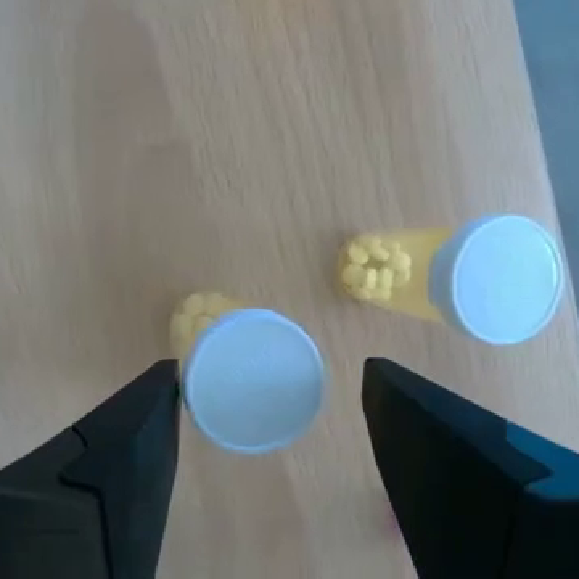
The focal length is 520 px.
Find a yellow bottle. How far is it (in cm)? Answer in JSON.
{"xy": [253, 381], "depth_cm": 9.4}
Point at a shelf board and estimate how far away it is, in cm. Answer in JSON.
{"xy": [28, 192], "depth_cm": 14.2}
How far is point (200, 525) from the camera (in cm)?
16.2
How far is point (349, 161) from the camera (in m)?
0.159
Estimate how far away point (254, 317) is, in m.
0.095
